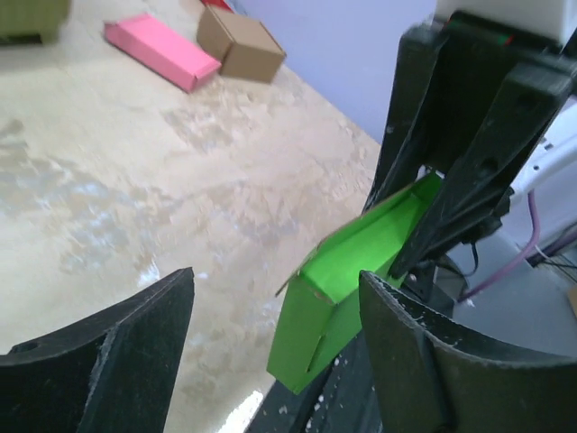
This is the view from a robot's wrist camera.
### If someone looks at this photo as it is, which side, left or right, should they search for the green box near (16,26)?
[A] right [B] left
[B] left

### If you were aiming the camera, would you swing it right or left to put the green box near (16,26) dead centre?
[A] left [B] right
[A] left

